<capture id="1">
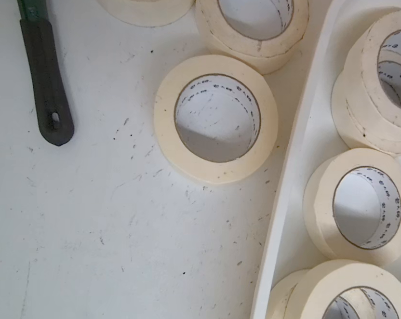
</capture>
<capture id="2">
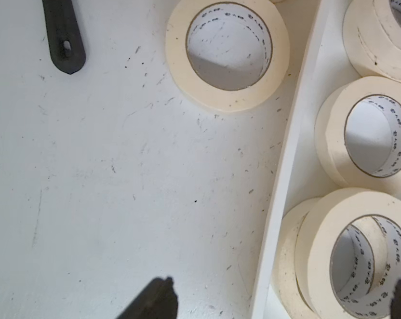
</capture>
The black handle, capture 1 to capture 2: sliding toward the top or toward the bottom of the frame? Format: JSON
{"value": "toward the top"}
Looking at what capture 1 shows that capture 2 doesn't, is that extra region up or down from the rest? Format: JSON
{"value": "up"}
